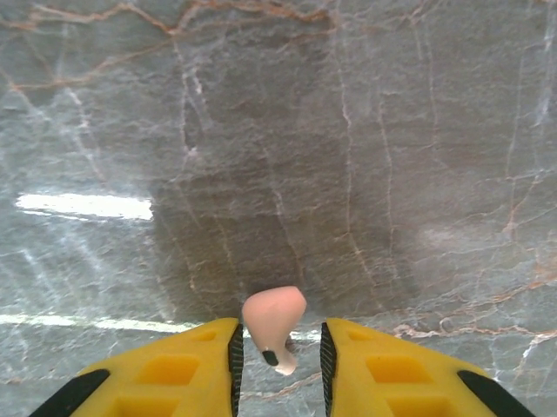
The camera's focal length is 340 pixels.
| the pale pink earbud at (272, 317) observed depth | 3 inches |
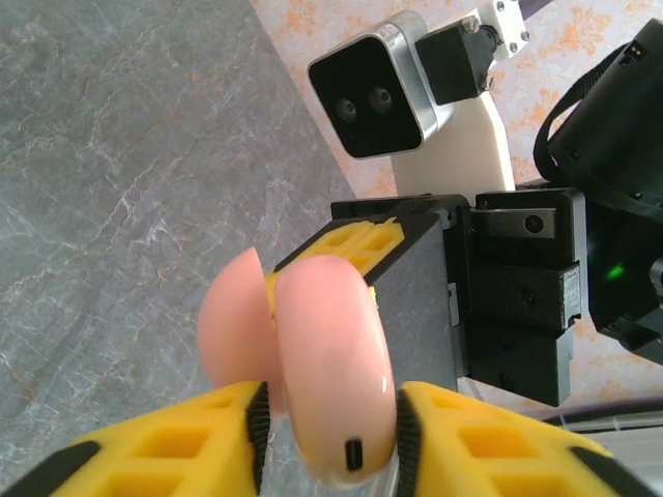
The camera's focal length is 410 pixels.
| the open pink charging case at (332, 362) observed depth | 3 inches |
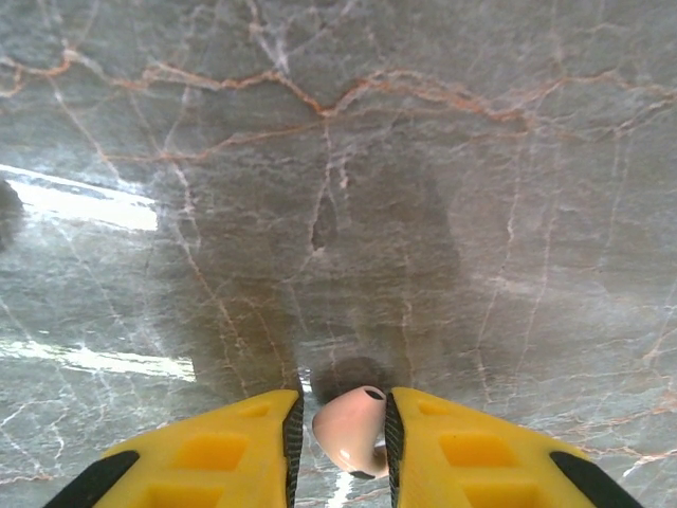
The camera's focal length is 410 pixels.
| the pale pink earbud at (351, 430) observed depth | 3 inches |
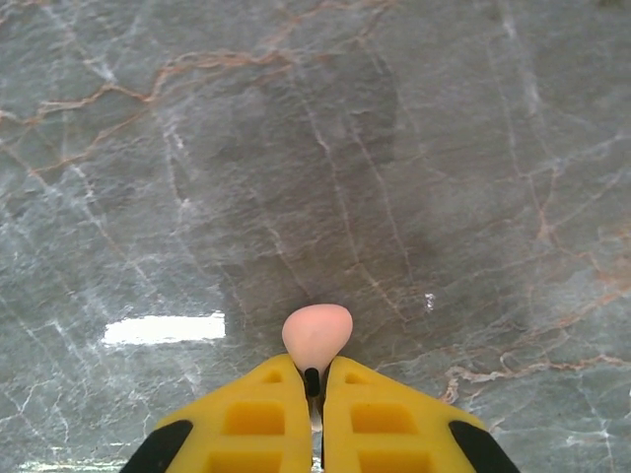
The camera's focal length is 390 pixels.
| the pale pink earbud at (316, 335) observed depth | 4 inches |
